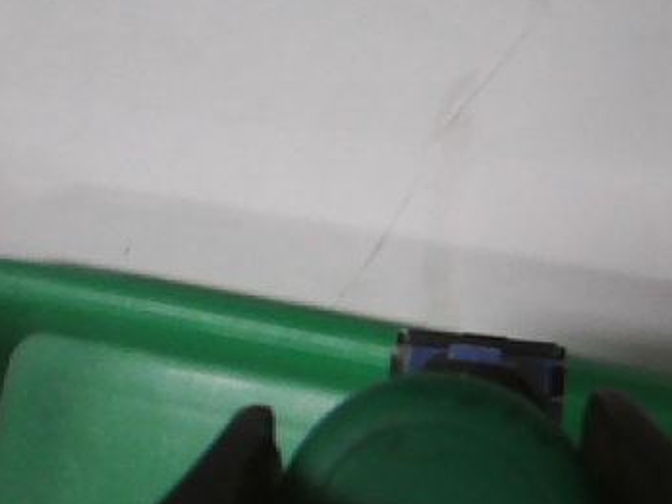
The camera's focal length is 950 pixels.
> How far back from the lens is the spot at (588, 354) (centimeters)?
25cm from the camera.
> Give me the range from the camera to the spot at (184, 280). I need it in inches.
11in.
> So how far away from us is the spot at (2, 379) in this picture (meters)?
Looks like 0.29m.
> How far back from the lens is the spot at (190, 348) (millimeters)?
It's about 274mm away.
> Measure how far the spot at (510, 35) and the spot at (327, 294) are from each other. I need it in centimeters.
approx 9cm
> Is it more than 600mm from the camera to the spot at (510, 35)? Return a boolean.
False
